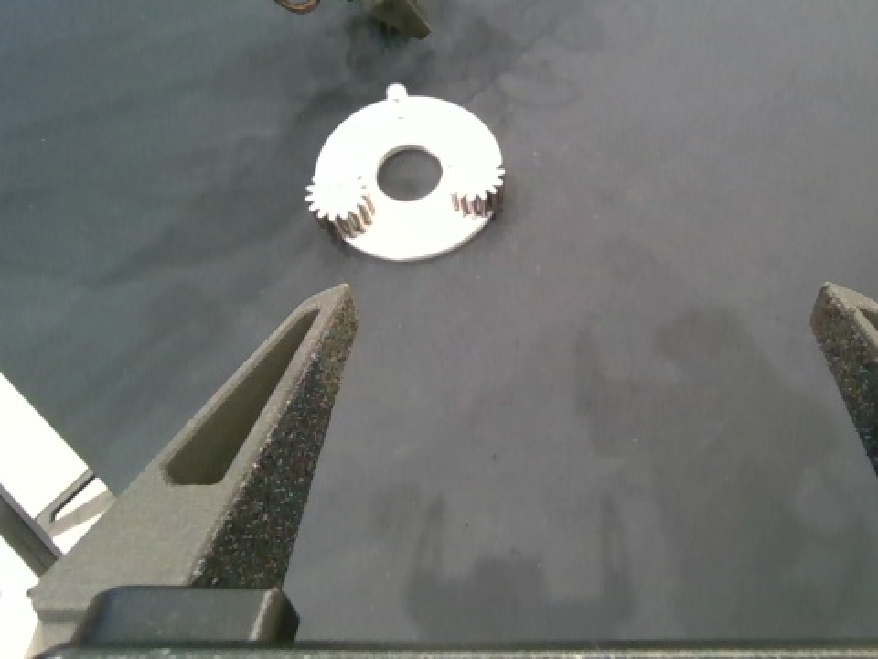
Let's figure out how wide the disc located at x=408, y=178 is. (in centimetres) -> about 13.8cm
Work out how far the disc located at x=408, y=178 is from the camera's viewpoint. (in centimetres) -> about 44.6cm
